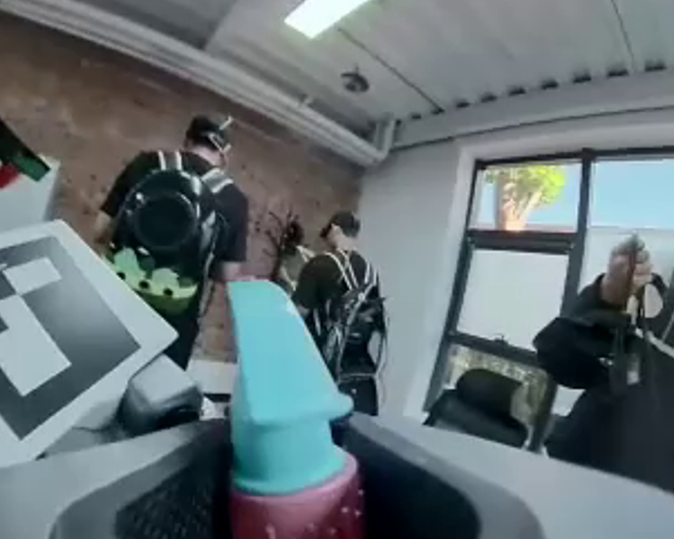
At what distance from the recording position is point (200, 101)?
231.9cm

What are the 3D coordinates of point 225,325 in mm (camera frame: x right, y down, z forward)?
(-932, 478, 2708)

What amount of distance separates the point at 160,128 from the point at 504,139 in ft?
8.48

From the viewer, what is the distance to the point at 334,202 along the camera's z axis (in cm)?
324.0

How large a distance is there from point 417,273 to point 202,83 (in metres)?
2.27

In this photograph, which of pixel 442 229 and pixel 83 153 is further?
pixel 442 229

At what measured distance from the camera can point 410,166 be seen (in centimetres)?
298.4

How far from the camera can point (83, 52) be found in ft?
5.67

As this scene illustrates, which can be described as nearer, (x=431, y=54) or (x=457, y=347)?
(x=431, y=54)

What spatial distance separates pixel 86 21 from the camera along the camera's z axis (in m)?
1.47

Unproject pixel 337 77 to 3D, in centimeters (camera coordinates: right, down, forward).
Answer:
(2.1, -156.8, 250.2)

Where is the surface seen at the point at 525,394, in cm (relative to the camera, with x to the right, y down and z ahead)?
(74.3, 49.5, 121.8)

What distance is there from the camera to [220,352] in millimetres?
2708

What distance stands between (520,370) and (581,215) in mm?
1150

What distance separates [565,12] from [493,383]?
6.231 ft

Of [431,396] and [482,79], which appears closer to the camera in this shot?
[482,79]

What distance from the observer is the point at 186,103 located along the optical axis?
7.421 ft

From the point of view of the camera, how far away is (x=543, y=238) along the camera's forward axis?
2.27 metres

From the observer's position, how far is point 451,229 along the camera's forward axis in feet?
8.69

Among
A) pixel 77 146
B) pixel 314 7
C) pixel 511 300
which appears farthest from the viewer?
pixel 511 300

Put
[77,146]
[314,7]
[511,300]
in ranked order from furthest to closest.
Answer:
[511,300]
[77,146]
[314,7]

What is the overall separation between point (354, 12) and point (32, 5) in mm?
2087

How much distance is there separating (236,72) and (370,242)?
1896mm
